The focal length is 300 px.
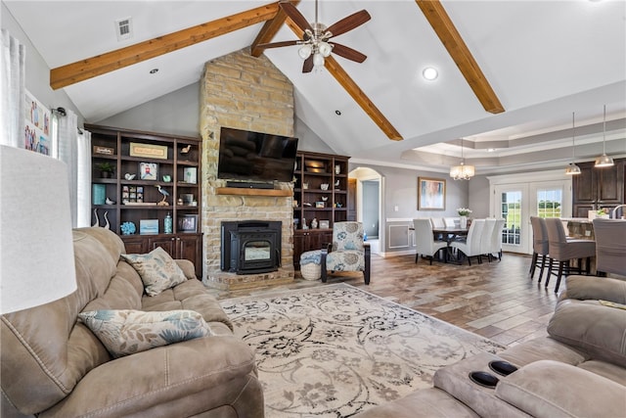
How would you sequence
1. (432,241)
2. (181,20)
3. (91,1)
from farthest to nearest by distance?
(432,241)
(181,20)
(91,1)

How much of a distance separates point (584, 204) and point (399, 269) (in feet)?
14.2

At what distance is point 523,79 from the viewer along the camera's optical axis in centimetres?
336

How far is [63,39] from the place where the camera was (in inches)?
95.9

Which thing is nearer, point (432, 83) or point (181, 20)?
point (181, 20)

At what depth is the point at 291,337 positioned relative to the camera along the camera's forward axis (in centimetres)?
272

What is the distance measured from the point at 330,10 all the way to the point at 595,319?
4.13m

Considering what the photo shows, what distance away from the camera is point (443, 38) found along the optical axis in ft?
10.9

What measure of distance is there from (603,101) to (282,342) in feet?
14.3

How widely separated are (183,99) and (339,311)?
430 centimetres

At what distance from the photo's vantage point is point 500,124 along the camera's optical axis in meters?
4.24

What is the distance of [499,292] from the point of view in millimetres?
4285

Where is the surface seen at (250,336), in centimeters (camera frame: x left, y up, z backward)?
(57, -117, -273)

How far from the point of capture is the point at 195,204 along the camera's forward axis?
4953mm

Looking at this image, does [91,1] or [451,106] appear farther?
[451,106]

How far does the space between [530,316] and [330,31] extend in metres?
3.76

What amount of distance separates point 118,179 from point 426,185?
733 cm

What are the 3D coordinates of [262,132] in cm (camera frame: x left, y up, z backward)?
(87, 132, -512)

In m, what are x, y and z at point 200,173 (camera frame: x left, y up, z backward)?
(1.90, 0.59, -4.97)

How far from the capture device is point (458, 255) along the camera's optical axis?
6781 millimetres

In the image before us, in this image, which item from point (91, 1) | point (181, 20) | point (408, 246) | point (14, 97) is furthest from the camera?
point (408, 246)

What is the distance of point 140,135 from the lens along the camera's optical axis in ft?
14.8
